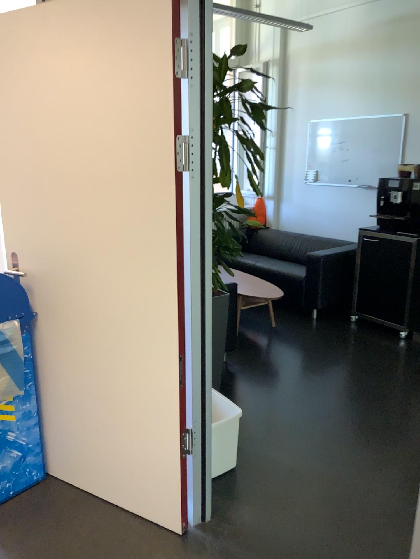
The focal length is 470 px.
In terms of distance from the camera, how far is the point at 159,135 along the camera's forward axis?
1.60 metres

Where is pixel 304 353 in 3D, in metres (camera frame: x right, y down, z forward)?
(0.76, 0.65, 3.76)

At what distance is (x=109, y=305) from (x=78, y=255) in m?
0.25

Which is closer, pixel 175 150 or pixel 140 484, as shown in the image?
pixel 175 150

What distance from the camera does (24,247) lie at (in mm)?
2094

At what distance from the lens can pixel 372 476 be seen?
231 cm

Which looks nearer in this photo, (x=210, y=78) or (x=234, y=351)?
(x=210, y=78)

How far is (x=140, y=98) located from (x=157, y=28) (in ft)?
0.74

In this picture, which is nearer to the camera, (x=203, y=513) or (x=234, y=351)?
(x=203, y=513)

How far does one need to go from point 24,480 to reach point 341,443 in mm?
1642

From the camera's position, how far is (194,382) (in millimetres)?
1960

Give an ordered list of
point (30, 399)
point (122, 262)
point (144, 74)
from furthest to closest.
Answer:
point (30, 399) > point (122, 262) > point (144, 74)

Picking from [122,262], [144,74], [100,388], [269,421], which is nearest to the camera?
[144,74]

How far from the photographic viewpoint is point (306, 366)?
11.6 ft

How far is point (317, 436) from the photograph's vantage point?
104 inches

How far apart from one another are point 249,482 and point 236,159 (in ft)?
5.59

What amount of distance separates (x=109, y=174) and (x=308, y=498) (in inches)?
66.6

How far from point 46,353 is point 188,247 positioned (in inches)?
36.5

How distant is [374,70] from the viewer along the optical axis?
446 centimetres

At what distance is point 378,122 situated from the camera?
4.51m

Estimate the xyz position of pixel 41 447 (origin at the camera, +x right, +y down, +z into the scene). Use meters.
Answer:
(-0.82, 0.85, 2.28)

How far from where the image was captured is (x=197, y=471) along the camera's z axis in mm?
2035

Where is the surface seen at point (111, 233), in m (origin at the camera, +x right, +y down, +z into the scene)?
(-0.38, -0.15, 1.81)
